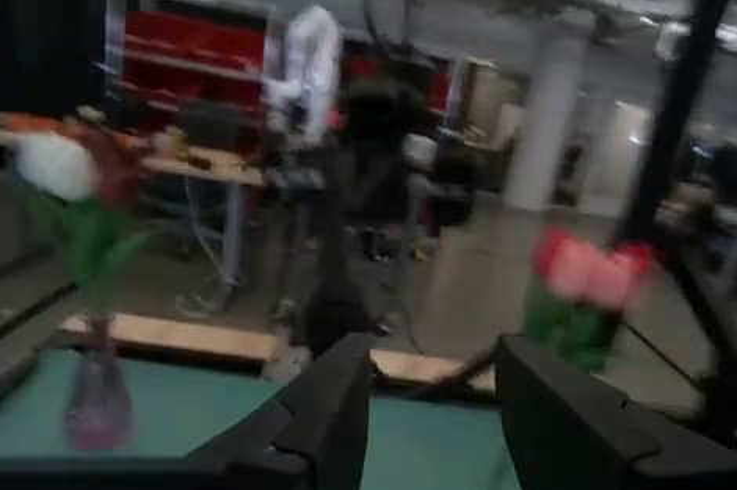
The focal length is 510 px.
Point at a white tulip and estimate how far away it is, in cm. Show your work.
Location: (55, 165)
Edges: (18, 149), (96, 181)
Span in the image = sqrt((96 - 18)^2 + (181 - 149)^2) = 84 px
Actual span: about 7.0 cm
Distance from the camera = focal length * actual span / span in the image = 510 * 7.0 / 84 = 42.5 cm
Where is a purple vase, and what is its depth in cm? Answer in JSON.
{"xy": [98, 417], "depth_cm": 53.3}
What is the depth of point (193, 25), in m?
3.745
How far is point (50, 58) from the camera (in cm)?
402.8
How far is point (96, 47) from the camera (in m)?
4.033
